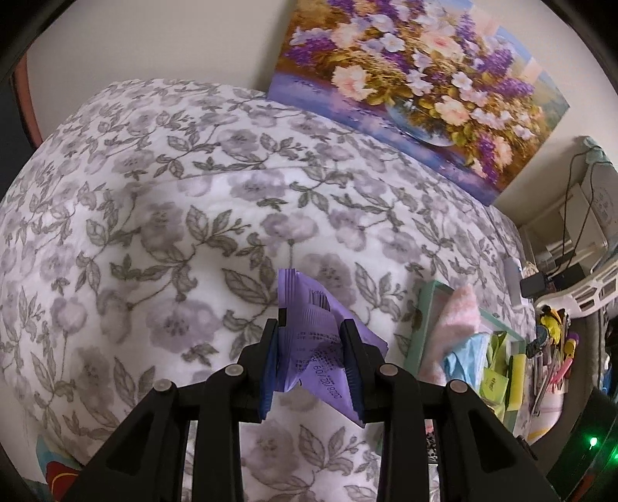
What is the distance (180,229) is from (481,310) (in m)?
0.432

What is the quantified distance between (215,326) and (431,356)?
23.7cm

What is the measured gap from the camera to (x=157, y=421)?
0.046 m

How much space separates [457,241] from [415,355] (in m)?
0.252

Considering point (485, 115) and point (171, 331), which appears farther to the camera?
point (485, 115)

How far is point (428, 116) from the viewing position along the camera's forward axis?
0.357 meters

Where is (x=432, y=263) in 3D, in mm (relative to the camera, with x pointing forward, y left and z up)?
(331, -191, 3)

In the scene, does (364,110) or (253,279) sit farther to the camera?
(364,110)

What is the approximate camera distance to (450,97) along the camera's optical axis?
308mm

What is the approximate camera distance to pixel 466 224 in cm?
40.1

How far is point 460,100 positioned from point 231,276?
50.5cm

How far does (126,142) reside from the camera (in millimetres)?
269

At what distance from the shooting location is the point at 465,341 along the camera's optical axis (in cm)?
21.5

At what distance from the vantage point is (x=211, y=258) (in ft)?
0.798

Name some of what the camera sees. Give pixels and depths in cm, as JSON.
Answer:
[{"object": "purple packet", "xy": [316, 340], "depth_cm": 10.5}]

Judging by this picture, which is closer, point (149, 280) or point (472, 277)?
point (149, 280)

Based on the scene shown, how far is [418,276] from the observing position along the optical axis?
1.026 feet

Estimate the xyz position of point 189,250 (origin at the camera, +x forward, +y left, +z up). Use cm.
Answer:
(23.9, 13.1, 1.7)
